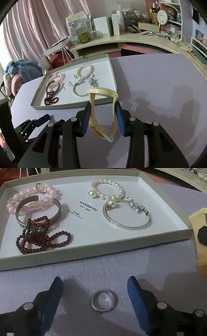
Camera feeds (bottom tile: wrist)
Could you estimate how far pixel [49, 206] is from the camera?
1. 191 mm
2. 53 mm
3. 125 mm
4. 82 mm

1. 191 mm

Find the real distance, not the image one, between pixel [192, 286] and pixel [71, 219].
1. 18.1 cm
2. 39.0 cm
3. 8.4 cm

1. 18.1 cm

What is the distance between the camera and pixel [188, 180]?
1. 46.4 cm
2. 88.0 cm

1. 46.4 cm

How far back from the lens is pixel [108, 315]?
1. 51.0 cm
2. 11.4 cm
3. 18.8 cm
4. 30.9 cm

2. 11.4 cm

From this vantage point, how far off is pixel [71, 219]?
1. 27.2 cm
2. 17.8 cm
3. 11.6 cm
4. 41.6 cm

2. 17.8 cm

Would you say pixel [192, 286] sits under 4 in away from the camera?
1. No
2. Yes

1. No

